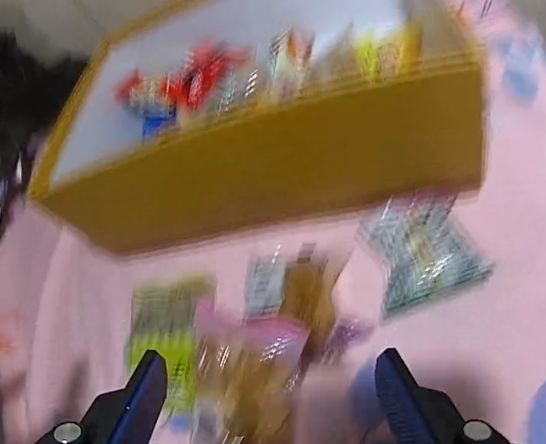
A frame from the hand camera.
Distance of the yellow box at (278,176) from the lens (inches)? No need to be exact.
Close to 9 inches.
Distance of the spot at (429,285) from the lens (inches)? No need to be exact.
Close to 8 inches.
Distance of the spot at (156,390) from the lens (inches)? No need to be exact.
Close to 4 inches.
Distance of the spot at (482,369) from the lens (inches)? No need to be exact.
Close to 7 inches.
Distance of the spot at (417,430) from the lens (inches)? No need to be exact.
Close to 3 inches.
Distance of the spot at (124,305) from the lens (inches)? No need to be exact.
Close to 13 inches.
